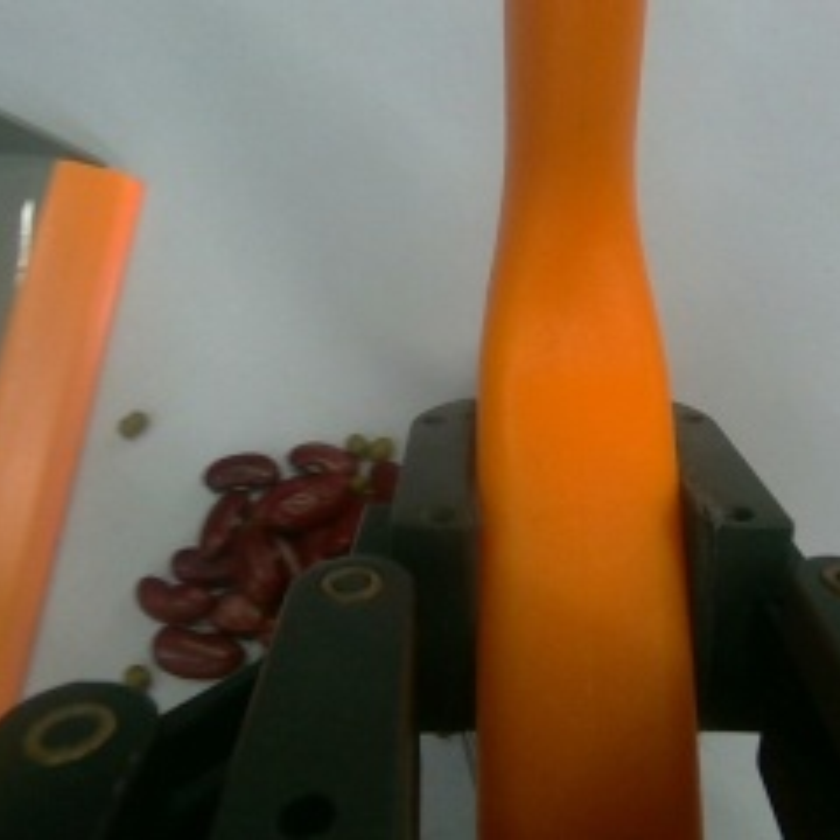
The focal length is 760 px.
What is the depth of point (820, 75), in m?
0.18
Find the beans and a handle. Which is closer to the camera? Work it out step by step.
Beans: at (246, 561), depth ≈ 14.0 cm
Handle: at (572, 435), depth ≈ 8.6 cm
Comparison: 8.6 < 14.0
Answer: handle
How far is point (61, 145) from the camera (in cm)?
16.6
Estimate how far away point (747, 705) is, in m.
0.08
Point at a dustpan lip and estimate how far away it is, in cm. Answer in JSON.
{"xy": [36, 456], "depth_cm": 14.5}
